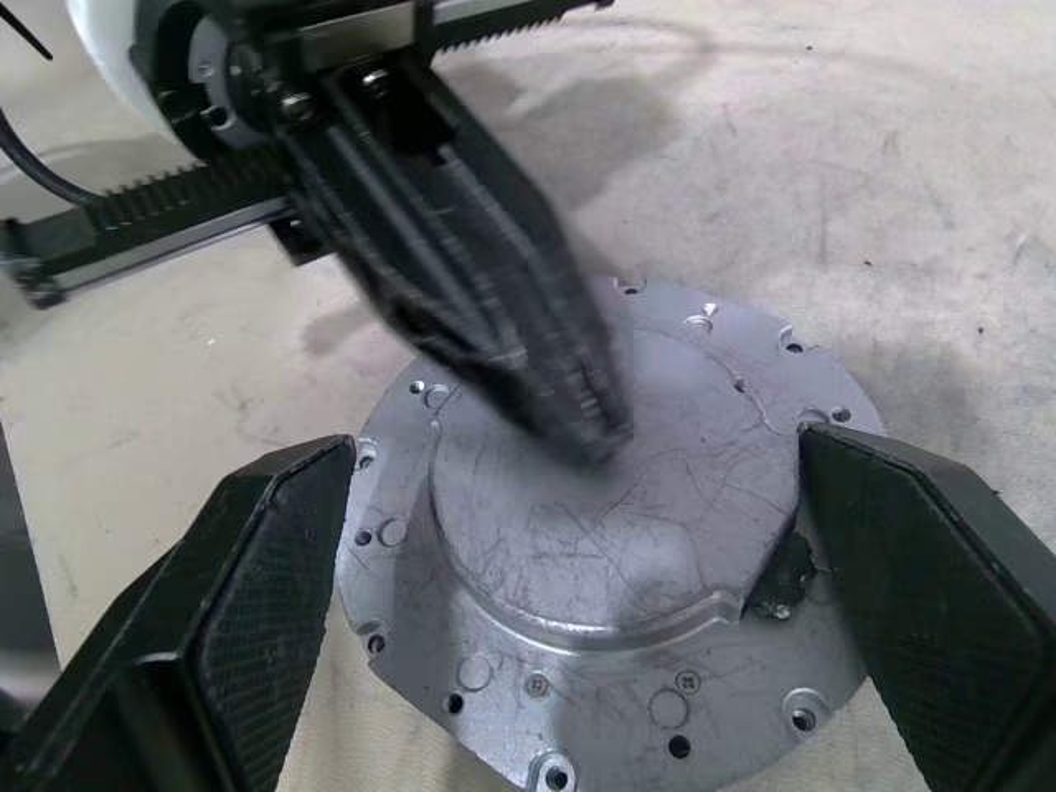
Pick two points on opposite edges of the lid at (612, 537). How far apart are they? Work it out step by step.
Real span: about 7.2 cm
Endpoints: (347, 516), (822, 554)
Span in pixels = sqrt((822 - 347)^2 + (554 - 516)^2) = 477 px
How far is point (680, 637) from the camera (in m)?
0.087
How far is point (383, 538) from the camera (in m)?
0.102
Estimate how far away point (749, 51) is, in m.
0.219
